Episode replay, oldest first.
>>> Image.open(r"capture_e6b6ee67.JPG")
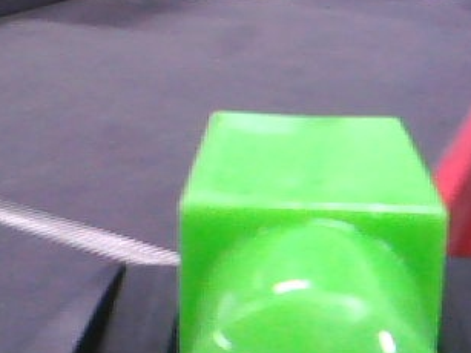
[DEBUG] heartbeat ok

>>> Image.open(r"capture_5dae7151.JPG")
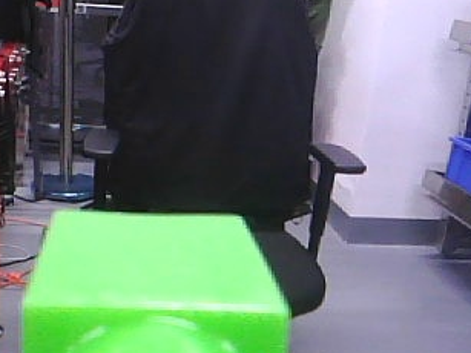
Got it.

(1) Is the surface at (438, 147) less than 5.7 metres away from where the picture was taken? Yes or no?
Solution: yes
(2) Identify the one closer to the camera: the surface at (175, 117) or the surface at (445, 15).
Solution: the surface at (175, 117)
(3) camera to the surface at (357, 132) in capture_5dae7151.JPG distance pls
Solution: about 2.995 metres
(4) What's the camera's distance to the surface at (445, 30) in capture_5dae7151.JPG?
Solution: about 2.891 metres
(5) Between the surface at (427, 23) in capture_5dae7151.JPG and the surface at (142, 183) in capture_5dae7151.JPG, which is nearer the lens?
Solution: the surface at (142, 183) in capture_5dae7151.JPG
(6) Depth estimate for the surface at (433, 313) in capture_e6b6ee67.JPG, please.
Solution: about 0.097 metres
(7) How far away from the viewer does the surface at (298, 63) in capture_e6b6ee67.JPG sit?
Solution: about 1.246 metres
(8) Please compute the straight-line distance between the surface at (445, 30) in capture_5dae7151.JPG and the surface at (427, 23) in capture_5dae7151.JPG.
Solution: about 0.072 metres
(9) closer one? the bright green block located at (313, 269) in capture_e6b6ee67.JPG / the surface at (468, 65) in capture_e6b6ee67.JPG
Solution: the bright green block located at (313, 269) in capture_e6b6ee67.JPG
